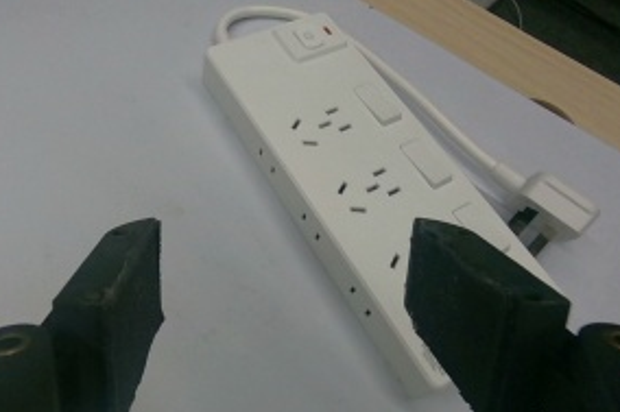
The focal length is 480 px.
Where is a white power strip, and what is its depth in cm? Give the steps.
Pixel: (363, 175)
Edges: (303, 233), (436, 144)
Size in the image = √((436 - 303)² + (233 - 144)²) = 160 px
Actual size ≈ 8.7 cm
Depth = focal length × actual size / size in the image = 480 × 8.7 / 160 = 26.1 cm
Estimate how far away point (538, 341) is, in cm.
6.9
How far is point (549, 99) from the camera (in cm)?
35.0
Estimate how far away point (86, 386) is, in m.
0.071
